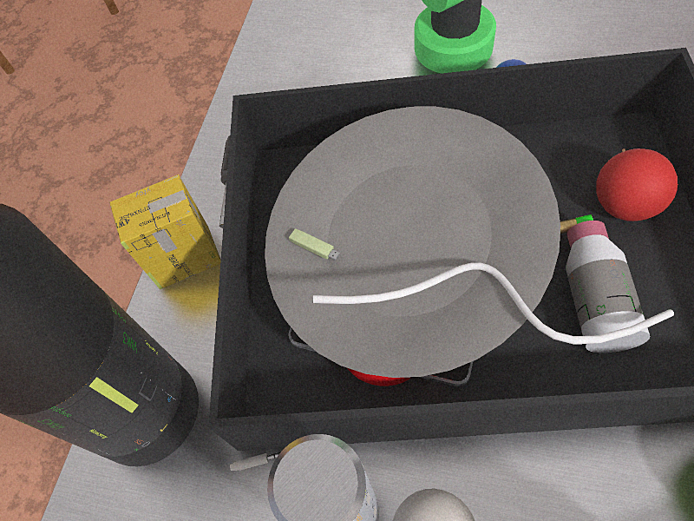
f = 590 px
how far the plug at 313,245 from the point at 438,269
[A] 10.2 cm
[B] 14.4 cm
Answer: A
how far the plate at 409,232 from the point at 117,397
[A] 42.2 cm
[B] 24.6 cm
Answer: B
how far the bottle at 602,287 from the point at 108,104
[A] 36.7 cm
[B] 164.6 cm
[C] 77.8 cm
[D] 348.5 cm
Answer: B
how far the point at 306,393 from the point at 356,324
[A] 62.2 cm
[B] 7.2 cm
[C] 14.8 cm
[D] 30.3 cm
Answer: B
how far the point at 129,332 from the point at 0,190
[A] 151.2 cm
[B] 244.2 cm
Answer: A
So how far away from us is the plug at 313,245 in this picture?
[A] 47.8 cm
[B] 96.4 cm
[C] 23.7 cm
[D] 194.5 cm
Answer: A
Along the viewing direction, how far away is the bottle at 602,287?
[A] 28.5 cm
[B] 44.0 cm
Answer: B
